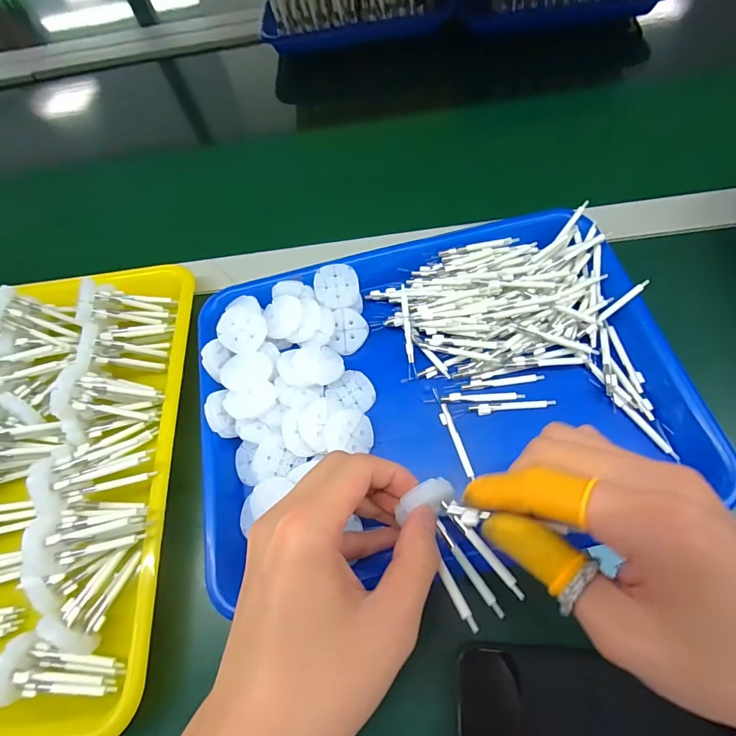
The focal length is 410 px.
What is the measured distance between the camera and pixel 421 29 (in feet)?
1.690

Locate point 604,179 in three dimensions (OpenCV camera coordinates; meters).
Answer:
(0.401, -0.320, 0.702)

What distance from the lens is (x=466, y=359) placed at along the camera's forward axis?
31.3 centimetres

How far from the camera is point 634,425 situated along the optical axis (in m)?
0.285

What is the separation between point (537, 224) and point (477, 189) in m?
0.522

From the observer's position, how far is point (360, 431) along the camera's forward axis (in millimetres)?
286

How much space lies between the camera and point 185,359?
320 mm

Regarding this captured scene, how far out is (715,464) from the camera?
25.5 cm

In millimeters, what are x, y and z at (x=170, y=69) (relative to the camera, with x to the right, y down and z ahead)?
(-463, -701, 971)

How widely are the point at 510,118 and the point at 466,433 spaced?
0.601 meters

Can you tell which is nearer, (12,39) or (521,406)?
(521,406)

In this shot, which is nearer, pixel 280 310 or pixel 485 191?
pixel 280 310

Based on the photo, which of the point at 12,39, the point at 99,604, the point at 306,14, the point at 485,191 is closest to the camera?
the point at 99,604

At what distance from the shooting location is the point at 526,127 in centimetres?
67.1

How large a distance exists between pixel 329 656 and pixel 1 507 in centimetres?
28.1

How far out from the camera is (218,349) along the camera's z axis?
31.0cm

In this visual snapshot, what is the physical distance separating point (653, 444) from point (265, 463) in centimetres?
26.2

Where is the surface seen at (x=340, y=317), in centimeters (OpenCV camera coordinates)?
(-2.2, -4.0, 32.7)

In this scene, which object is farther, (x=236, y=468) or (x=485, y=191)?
(x=485, y=191)

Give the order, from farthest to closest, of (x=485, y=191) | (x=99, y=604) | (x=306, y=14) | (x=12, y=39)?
(x=12, y=39)
(x=485, y=191)
(x=306, y=14)
(x=99, y=604)

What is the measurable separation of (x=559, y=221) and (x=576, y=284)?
58mm

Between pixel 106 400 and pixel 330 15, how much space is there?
0.504 metres

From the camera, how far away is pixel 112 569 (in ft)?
0.873
